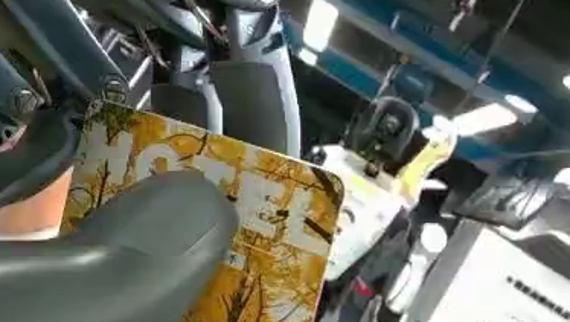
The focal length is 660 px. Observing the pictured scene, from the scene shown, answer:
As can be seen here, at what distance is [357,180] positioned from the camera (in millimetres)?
2316

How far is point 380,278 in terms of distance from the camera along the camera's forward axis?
2381mm

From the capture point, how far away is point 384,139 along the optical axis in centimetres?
232.1

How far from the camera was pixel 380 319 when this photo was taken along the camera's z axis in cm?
240.6
